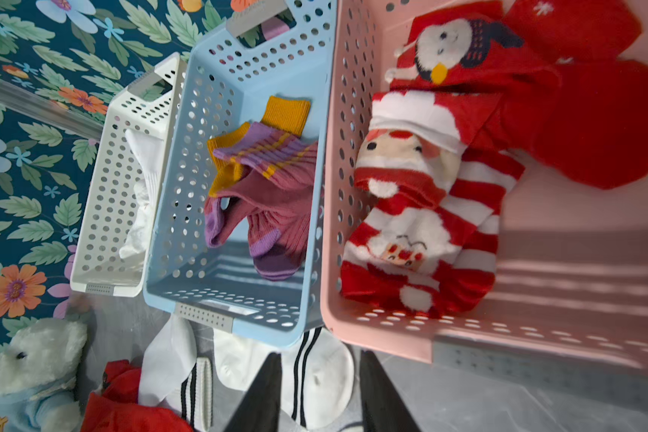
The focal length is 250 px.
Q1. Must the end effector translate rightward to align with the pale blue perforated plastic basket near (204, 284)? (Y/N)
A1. N

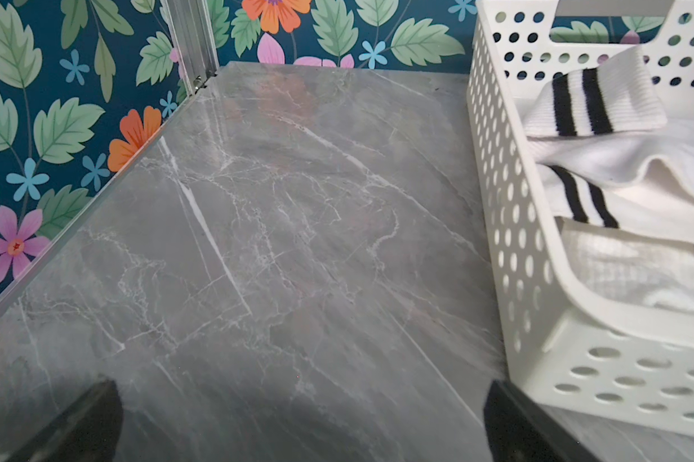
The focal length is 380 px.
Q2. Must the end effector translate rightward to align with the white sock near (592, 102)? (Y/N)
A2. Y

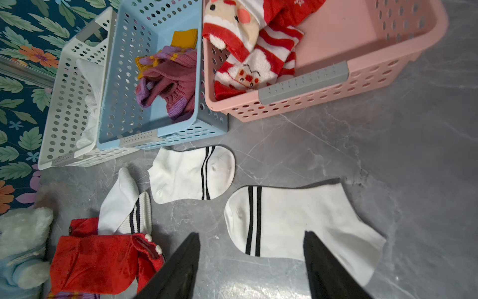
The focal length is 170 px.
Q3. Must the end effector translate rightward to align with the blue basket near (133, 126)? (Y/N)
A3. N

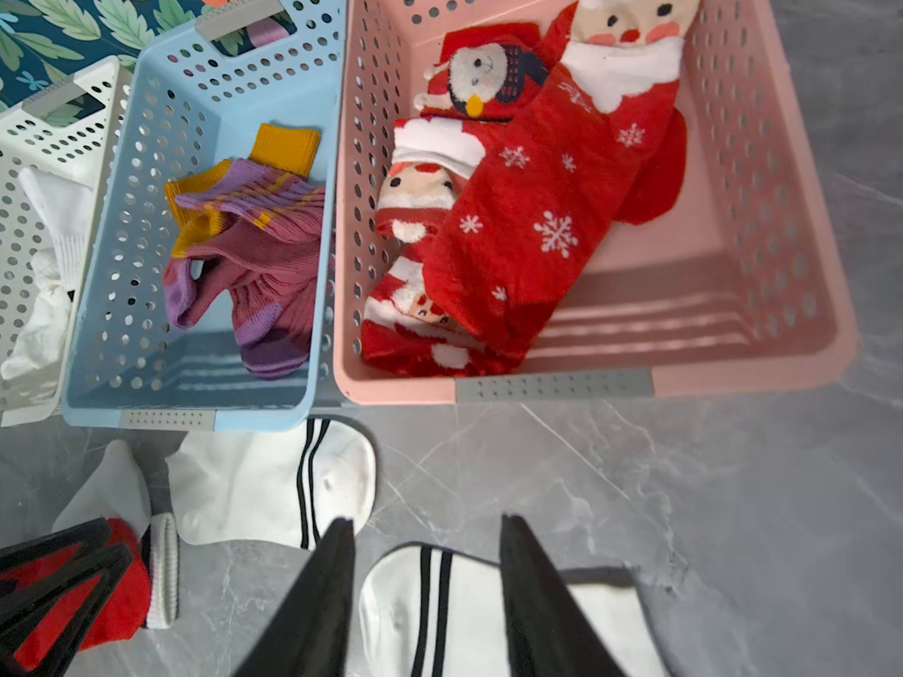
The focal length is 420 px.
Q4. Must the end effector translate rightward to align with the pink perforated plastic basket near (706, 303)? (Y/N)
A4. Y

